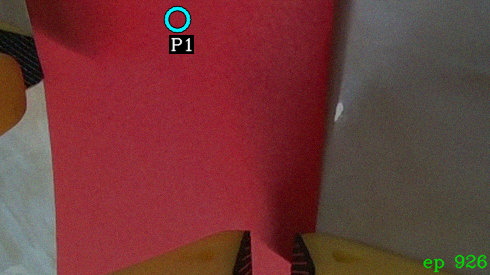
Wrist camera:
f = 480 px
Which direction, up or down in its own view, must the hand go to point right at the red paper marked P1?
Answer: up
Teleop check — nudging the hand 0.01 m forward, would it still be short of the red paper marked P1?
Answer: Yep
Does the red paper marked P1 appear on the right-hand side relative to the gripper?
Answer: Nope
